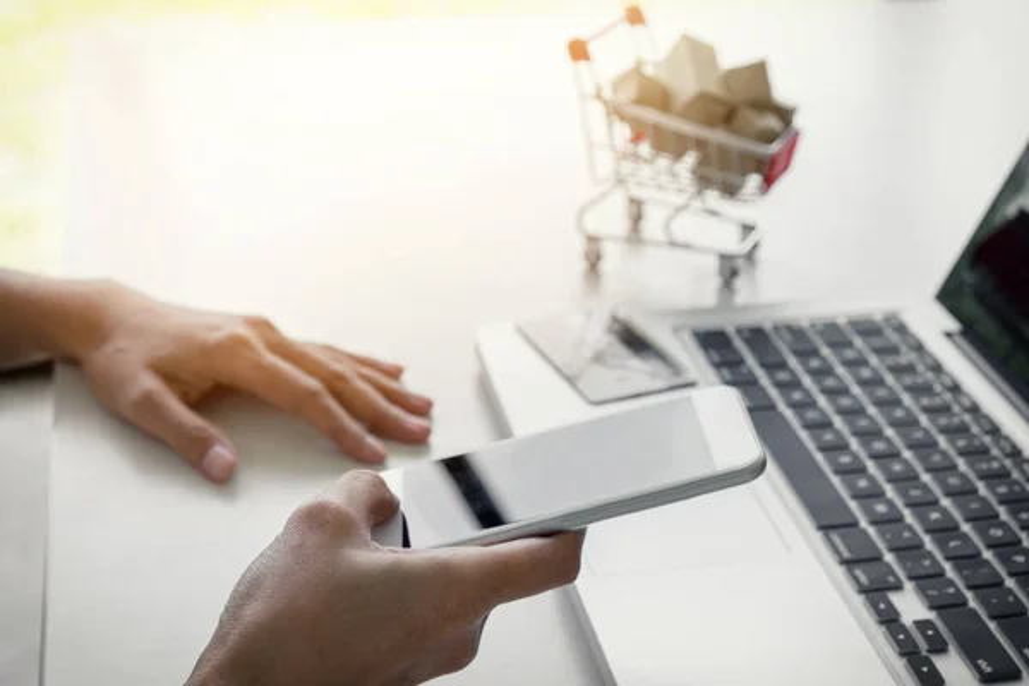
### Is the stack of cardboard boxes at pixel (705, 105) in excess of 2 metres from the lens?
no

